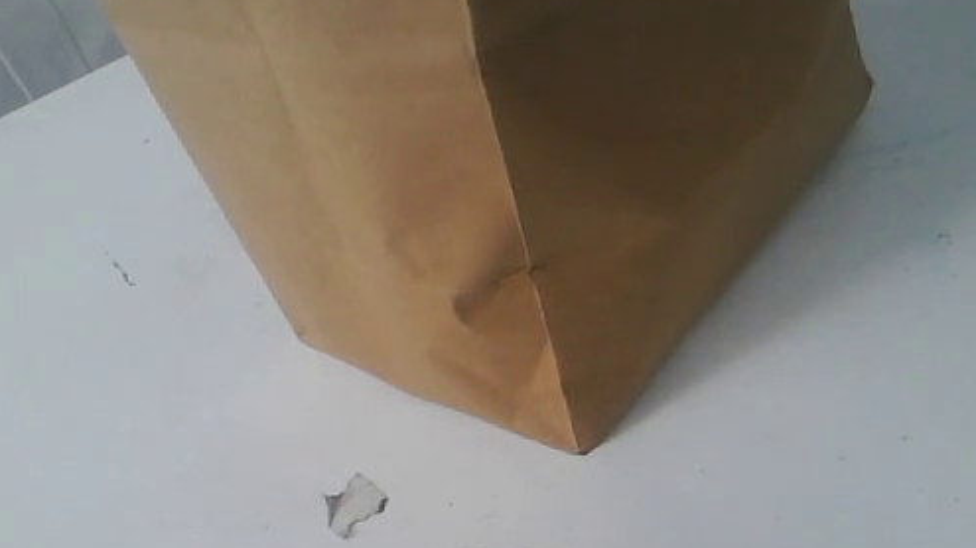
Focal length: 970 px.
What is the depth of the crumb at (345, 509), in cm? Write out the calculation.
Physical size ≈ 2.1 cm
Edges: (327, 523), (378, 485)
Size in pixels = √((378 − 327)² + (523 − 485)²) = 64 px
Depth = focal length × physical size / size in pixels = 970 × 2.1 / 64 = 31.8 cm
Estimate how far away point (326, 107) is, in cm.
24.8
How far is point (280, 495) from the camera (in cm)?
33.3
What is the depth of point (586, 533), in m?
0.290
